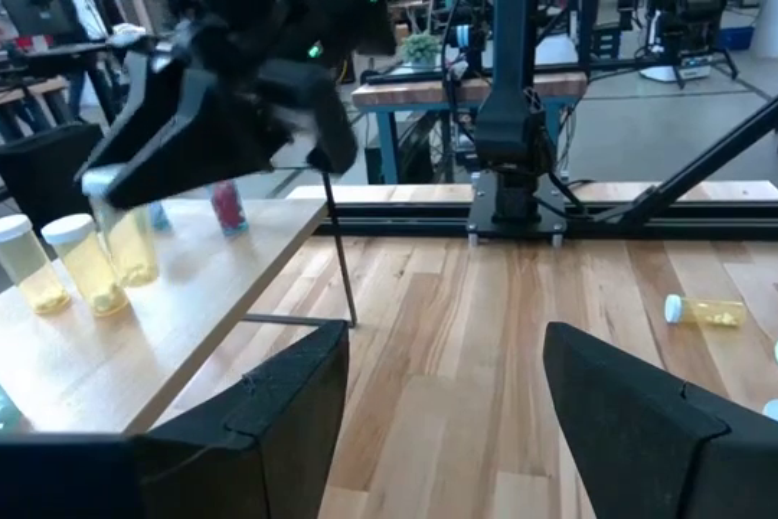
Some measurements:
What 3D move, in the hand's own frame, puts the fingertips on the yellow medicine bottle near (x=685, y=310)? Right: 24.8 cm, down: 13.8 cm and forward: 30.5 cm.
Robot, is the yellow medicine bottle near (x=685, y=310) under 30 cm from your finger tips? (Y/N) N.
